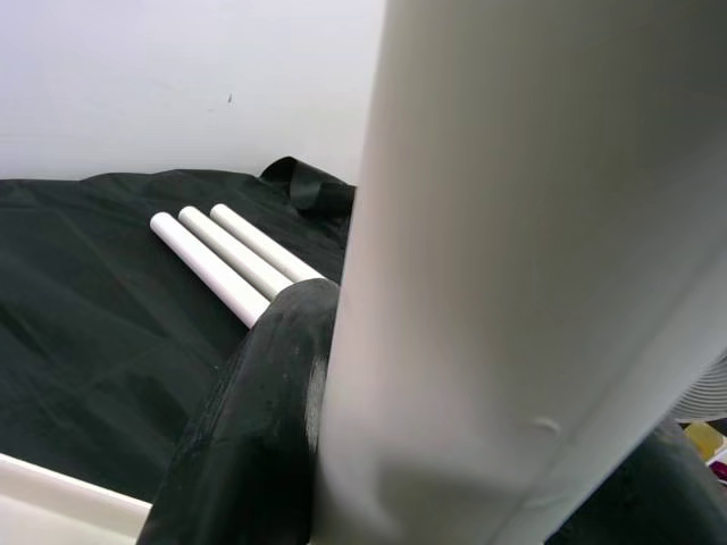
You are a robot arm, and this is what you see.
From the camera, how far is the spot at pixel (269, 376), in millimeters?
65 mm

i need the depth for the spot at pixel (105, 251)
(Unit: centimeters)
46.7 cm

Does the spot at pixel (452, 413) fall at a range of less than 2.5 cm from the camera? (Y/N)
N

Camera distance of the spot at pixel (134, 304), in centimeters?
43.6 cm

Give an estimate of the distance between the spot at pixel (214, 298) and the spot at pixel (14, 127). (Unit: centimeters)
26.7 cm

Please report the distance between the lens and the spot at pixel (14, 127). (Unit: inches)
18.1 in

